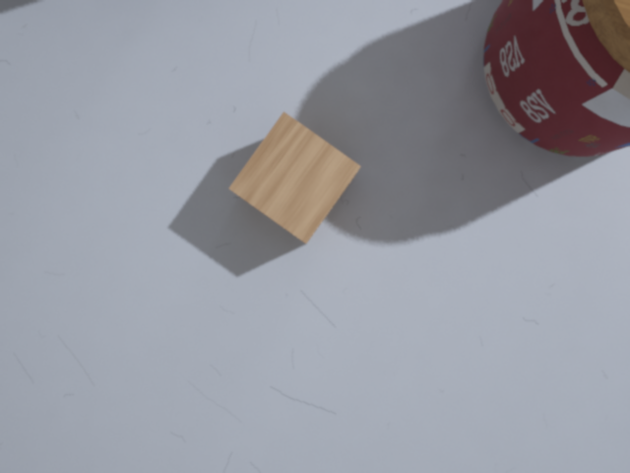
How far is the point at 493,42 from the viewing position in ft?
0.92

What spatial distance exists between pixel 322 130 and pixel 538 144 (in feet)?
0.32

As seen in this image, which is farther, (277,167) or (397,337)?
(397,337)

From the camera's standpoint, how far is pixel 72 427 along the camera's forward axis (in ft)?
0.97

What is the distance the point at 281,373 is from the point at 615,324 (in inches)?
6.18

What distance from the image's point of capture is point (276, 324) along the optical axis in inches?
11.73

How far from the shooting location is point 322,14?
0.986 ft

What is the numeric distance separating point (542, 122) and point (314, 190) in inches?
3.87

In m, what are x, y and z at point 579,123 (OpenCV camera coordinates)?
(0.101, -0.043, 0.245)

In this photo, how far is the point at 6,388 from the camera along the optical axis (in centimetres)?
29.6

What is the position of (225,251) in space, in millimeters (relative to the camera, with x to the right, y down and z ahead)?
(-41, 7, 298)

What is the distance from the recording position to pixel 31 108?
299mm

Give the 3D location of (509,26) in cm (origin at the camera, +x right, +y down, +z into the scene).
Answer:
(7.8, -8.4, 25.7)

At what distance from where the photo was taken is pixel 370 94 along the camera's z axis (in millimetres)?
300

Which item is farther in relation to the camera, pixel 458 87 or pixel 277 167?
pixel 458 87

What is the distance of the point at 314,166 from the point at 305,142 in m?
0.01

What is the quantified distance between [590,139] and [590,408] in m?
0.13

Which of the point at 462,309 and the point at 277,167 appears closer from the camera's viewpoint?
the point at 277,167

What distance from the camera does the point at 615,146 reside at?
0.26m

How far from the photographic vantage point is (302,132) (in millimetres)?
261

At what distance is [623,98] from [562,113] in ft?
0.13
